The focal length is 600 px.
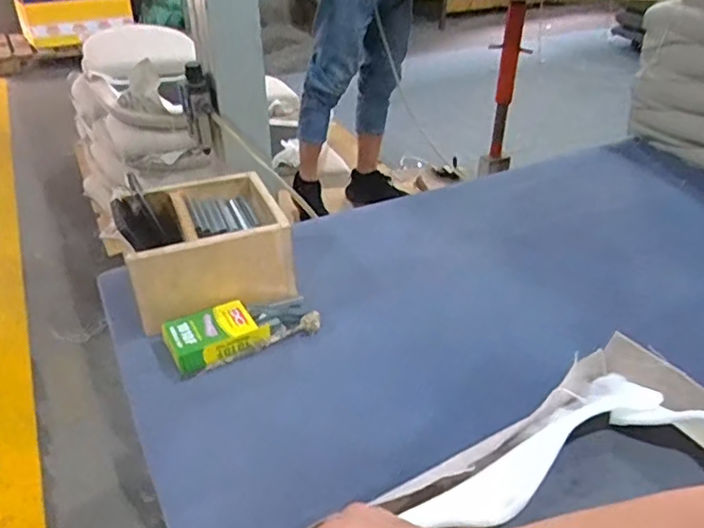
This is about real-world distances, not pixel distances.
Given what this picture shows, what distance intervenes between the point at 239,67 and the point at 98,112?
1148mm

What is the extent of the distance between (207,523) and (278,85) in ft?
7.969

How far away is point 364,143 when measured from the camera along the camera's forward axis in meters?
2.051

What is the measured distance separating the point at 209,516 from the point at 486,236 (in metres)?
0.645

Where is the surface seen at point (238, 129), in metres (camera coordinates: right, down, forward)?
(-0.276, -0.327, 1.482)

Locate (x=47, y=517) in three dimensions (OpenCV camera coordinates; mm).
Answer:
(-722, 603, 1458)

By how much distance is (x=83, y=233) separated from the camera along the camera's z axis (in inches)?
95.48

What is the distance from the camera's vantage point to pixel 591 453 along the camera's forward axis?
1.968 feet

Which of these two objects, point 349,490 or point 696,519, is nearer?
point 696,519

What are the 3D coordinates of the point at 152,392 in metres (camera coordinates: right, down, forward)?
(-0.242, 0.157, 0.742)

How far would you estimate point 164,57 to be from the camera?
7.600 ft

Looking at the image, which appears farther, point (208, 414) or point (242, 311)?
point (242, 311)

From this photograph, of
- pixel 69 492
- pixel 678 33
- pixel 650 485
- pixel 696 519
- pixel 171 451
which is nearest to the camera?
pixel 696 519

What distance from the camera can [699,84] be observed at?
118.4 cm

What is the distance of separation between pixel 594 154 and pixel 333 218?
0.585m

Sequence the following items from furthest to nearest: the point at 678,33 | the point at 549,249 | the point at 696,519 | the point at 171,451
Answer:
the point at 678,33, the point at 549,249, the point at 171,451, the point at 696,519

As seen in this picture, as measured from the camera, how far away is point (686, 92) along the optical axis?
1203 millimetres

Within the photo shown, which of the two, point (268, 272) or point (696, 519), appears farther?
point (268, 272)

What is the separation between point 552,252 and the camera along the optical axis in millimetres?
1001

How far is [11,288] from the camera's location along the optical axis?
83.89 inches

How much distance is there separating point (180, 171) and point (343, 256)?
1.391m

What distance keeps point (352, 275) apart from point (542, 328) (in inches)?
11.62

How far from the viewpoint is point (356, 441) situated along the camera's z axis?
69.6 cm
